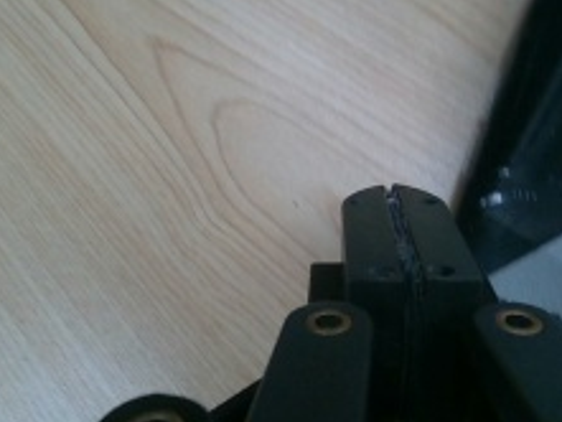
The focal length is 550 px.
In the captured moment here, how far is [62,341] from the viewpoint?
0.143m

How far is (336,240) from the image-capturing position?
0.133 m

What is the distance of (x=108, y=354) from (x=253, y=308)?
37mm

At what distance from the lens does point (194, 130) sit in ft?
0.495

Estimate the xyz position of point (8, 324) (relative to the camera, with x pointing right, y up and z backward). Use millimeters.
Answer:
(-68, -28, -148)

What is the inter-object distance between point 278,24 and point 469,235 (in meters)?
0.092

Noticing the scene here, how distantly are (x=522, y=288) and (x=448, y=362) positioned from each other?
0.064ft

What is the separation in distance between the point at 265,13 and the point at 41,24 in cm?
7.0

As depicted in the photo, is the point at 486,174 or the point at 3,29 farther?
the point at 3,29

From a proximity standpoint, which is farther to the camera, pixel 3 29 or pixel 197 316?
pixel 3 29

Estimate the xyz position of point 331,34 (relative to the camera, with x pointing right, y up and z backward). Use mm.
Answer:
(14, 48, -149)

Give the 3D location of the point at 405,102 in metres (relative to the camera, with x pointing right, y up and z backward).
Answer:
(0.032, 0.028, -0.138)

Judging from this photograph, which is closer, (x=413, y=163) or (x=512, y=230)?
(x=512, y=230)

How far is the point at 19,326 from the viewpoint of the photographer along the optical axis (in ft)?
0.482

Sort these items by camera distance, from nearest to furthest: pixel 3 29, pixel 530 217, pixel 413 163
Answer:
pixel 530 217 < pixel 413 163 < pixel 3 29

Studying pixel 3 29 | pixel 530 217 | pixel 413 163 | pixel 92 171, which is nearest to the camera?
pixel 530 217

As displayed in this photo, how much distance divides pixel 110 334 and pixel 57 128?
0.201 ft

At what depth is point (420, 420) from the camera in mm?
75

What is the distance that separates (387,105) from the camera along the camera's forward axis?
0.139 m

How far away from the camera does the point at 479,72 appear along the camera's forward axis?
13.6cm

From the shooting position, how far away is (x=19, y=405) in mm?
141

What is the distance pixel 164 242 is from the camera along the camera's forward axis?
0.471 feet

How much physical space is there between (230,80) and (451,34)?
0.061m
